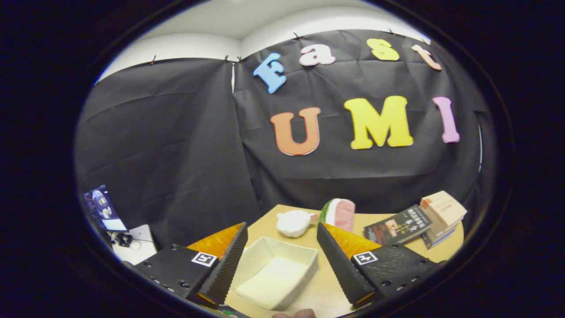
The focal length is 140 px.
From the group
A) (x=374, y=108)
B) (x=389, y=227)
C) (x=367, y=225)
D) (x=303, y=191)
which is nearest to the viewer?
(x=389, y=227)

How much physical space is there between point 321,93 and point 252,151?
25.41 inches

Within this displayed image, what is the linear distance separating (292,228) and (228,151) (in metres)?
0.74

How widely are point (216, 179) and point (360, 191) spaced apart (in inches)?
35.85

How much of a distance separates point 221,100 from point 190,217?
996 millimetres

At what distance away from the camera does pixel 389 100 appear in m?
0.53

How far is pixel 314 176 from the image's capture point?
0.82m

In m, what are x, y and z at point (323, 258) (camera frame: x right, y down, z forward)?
(0.137, 0.412, 0.390)

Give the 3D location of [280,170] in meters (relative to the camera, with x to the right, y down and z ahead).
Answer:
(-0.043, 0.066, 0.932)

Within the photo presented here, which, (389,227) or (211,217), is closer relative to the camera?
(389,227)

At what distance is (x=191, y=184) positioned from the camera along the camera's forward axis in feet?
2.48

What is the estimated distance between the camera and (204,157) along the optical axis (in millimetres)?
834

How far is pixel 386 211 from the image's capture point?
2.056 ft

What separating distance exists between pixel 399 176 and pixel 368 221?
0.32 meters

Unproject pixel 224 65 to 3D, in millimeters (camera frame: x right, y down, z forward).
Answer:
(-563, -1001, 893)

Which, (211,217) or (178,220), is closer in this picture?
(178,220)

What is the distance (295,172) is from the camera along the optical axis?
88.4 centimetres

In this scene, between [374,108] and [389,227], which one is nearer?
[389,227]

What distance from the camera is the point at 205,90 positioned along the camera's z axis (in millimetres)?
810

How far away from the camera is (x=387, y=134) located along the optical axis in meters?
0.59

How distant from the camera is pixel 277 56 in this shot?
0.78 m

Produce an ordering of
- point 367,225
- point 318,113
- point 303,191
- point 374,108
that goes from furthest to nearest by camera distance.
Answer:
1. point 303,191
2. point 318,113
3. point 374,108
4. point 367,225

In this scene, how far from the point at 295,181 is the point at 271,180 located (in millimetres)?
198
